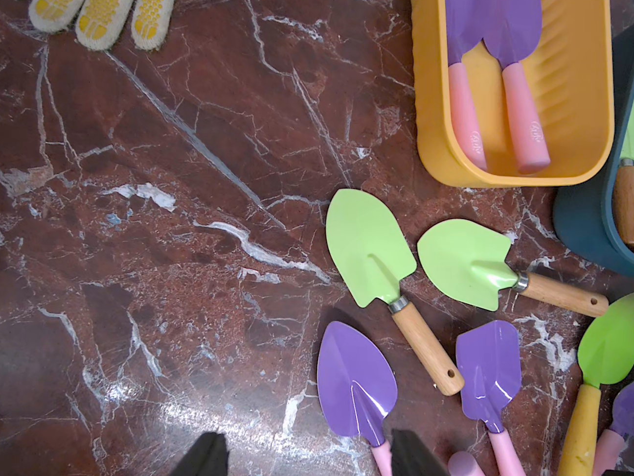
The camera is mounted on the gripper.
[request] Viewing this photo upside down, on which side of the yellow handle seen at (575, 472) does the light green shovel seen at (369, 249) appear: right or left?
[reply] right
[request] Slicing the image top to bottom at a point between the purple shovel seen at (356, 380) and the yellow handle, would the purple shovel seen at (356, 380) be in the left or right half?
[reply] left
